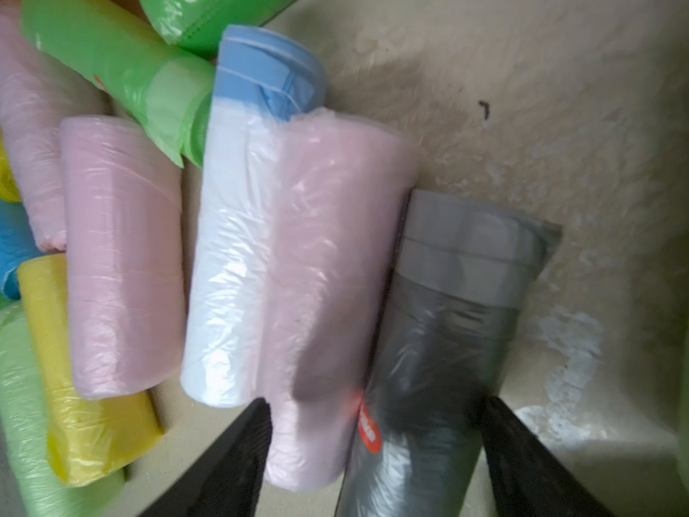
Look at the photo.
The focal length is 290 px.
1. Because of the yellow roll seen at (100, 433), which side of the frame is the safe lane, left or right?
Right.
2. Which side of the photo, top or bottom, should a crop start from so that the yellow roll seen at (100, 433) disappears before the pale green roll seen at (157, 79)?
Bottom.
